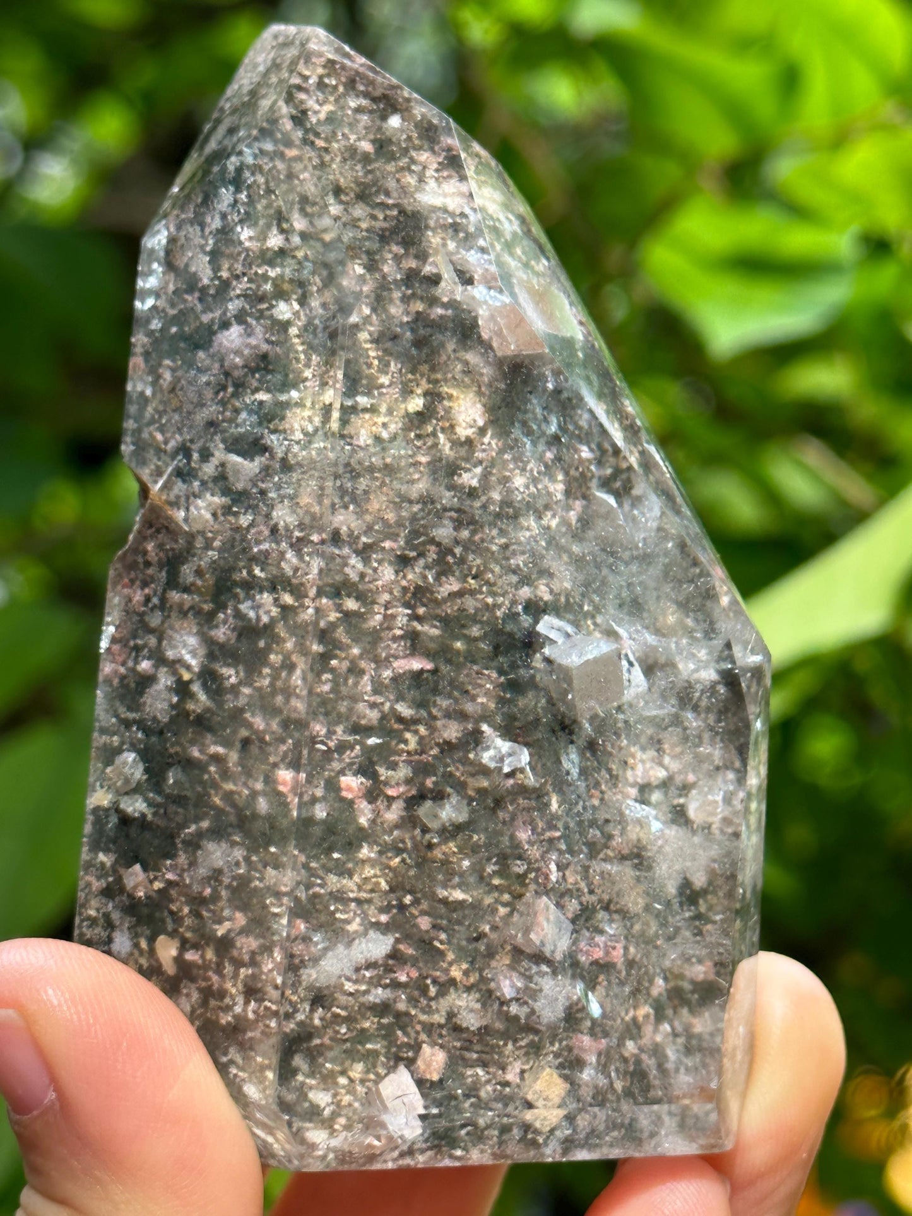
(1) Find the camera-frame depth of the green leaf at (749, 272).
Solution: Roughly 0.413 meters from the viewpoint.
